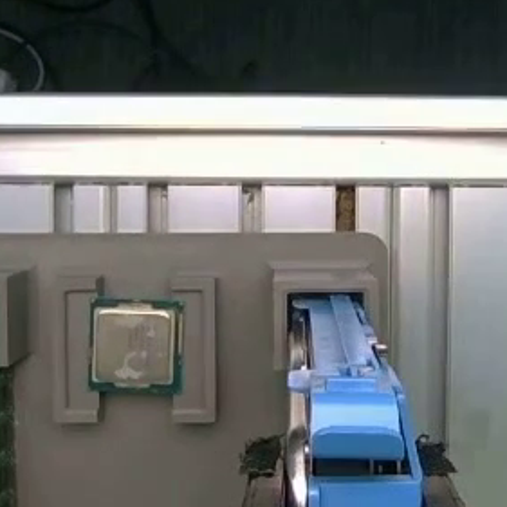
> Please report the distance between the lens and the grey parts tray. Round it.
The depth is 29 cm.
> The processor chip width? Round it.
That'd be about 3 cm.
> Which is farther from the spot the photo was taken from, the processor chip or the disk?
The processor chip is the farther one.
